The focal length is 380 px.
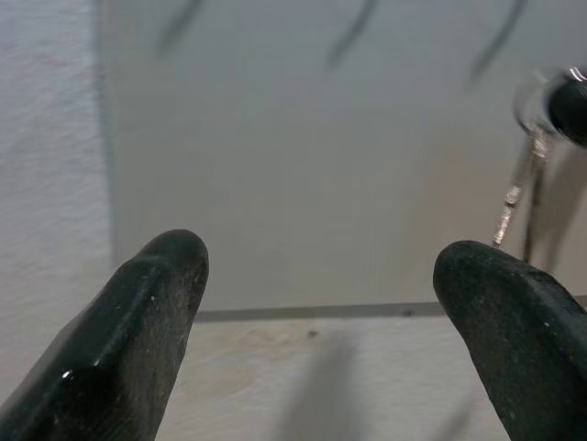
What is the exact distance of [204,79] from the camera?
5.51 inches

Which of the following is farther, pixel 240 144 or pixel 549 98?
pixel 240 144

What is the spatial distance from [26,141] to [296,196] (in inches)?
4.22

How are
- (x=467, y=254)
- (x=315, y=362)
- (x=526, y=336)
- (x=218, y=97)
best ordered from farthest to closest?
(x=315, y=362) > (x=218, y=97) > (x=467, y=254) > (x=526, y=336)

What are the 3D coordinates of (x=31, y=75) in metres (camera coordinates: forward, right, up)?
(0.134, -0.096, 0.052)

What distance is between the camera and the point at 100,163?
5.82 inches

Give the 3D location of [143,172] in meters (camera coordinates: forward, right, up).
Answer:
(0.150, -0.062, 0.019)

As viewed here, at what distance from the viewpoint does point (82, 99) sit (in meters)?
0.139

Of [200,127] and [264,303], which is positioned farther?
[264,303]

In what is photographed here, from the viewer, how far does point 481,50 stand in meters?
0.150

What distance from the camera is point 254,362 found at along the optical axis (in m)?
0.196

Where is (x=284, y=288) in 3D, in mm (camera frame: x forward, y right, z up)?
(179, -5, -33)

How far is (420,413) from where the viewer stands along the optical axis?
22.7 cm

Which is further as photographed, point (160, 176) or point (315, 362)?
point (315, 362)

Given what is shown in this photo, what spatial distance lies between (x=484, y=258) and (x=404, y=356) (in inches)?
5.63

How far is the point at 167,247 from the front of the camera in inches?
3.33

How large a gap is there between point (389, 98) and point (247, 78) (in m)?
0.058

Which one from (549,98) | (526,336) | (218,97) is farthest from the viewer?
(218,97)

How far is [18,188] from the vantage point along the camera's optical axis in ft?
0.483

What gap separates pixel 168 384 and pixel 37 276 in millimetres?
120

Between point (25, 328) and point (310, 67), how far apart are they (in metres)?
0.170

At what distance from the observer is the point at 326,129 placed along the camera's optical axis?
153 mm

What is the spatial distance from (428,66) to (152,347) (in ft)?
0.466
